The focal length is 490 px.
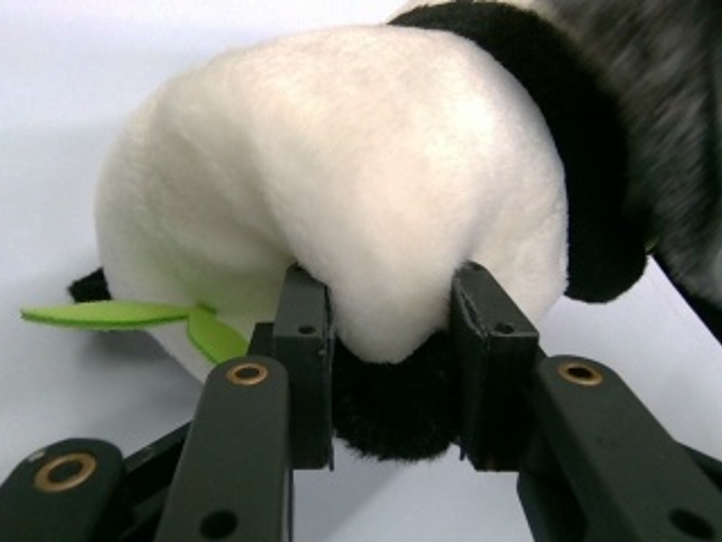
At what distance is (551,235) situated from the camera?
0.134m

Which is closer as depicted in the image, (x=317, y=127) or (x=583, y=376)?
(x=583, y=376)

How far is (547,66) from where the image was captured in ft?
0.451

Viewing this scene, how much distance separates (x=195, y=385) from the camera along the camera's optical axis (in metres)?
0.174

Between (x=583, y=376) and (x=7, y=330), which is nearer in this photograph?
(x=583, y=376)

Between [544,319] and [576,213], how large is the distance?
0.621 feet

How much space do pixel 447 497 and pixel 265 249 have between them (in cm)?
16.6

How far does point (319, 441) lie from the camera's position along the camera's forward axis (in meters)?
0.079

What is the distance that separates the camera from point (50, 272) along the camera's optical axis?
6.43 inches

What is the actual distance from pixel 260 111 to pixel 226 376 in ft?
0.167

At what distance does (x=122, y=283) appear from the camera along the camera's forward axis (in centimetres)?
12.9

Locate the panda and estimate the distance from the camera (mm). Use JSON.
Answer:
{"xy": [348, 193], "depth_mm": 103}

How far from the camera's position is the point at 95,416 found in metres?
0.151

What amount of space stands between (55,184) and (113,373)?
0.077 meters

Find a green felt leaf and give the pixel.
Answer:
(111, 315)

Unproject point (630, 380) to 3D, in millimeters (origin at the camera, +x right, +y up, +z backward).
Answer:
(191, -78, -353)

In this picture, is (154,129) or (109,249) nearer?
(154,129)

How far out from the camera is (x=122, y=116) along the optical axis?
0.693 feet

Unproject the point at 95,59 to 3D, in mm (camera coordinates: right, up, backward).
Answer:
(-121, 97, -218)
